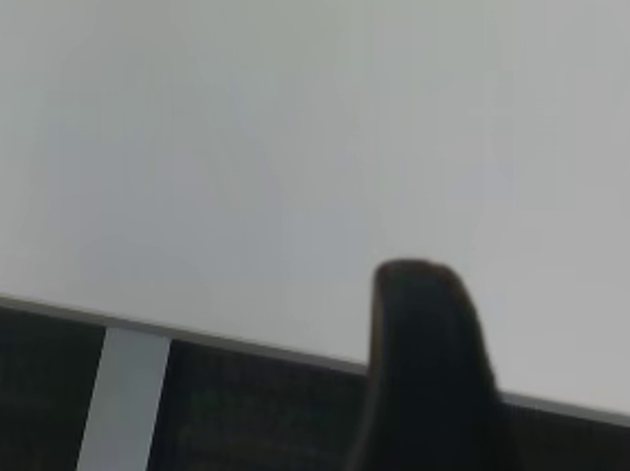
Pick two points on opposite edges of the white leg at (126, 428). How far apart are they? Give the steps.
Actual size ≈ 6.8 cm
Edges: (87, 421), (152, 433)
Size in pixels = sqrt((152 - 87)^2 + (433 - 421)^2) = 66 px
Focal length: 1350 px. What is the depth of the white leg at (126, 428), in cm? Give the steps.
Distance from the camera = focal length * actual size / size in pixels = 1350 * 6.8 / 66 = 139.1 cm
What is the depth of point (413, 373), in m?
0.110
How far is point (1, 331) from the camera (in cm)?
143.4
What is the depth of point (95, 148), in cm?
50.1
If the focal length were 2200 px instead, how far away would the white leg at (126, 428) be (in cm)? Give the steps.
Distance from the camera = focal length * actual size / size in pixels = 2200 * 6.8 / 66 = 226.7 cm
